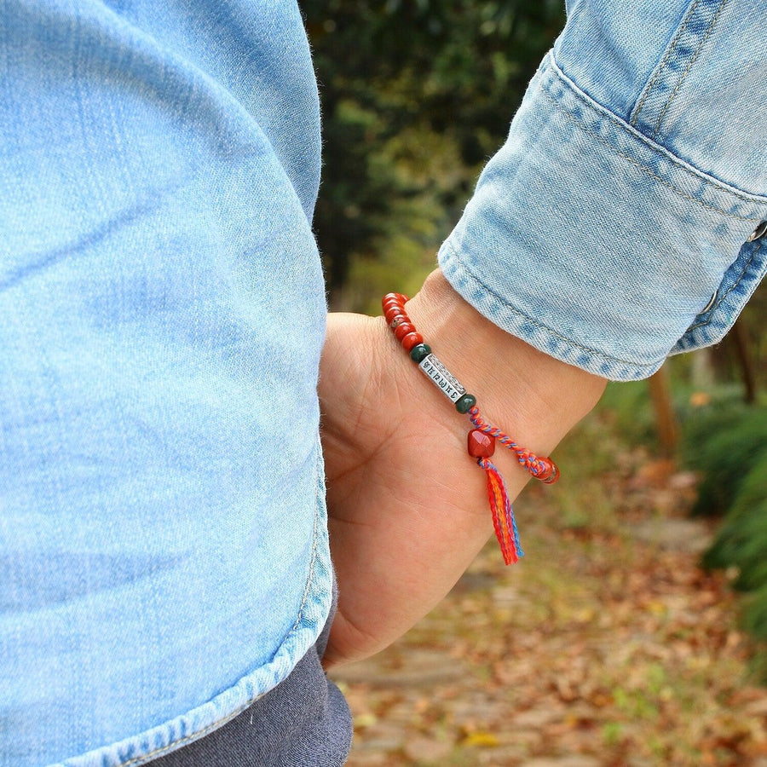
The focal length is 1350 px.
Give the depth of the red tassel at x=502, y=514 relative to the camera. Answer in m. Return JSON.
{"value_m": 0.43}
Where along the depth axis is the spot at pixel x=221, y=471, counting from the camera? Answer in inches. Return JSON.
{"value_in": 14}
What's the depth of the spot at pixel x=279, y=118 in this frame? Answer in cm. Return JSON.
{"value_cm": 38}
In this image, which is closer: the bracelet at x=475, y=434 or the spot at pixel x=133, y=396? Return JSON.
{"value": "spot at pixel x=133, y=396"}
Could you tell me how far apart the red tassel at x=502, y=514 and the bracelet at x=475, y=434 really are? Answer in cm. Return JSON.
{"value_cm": 3}
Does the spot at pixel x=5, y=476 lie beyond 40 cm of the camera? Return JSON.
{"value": false}
